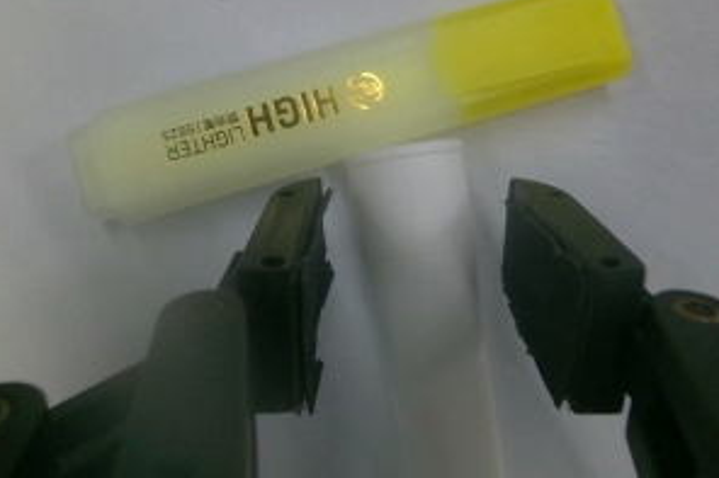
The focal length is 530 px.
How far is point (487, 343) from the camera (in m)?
0.122
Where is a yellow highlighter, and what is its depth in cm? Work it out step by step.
Position in the image: (210, 139)
Opposite edges: (79, 178), (620, 19)
Size in the image = √((620 − 79)² + (178 − 19)²) = 564 px
Real size ≈ 11.8 cm
Depth = focal length × real size ÷ size in the image = 530 × 11.8 ÷ 564 = 11.1 cm
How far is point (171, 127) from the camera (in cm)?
10.8
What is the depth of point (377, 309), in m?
0.095
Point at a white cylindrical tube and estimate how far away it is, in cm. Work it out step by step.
Position in the image: (406, 180)
Opposite edges: (378, 322), (476, 306)
Size in the image = √((476 − 378)² + (322 − 306)²) = 99 px
Real size ≈ 1.7 cm
Depth = focal length × real size ÷ size in the image = 530 × 1.7 ÷ 99 = 9.1 cm
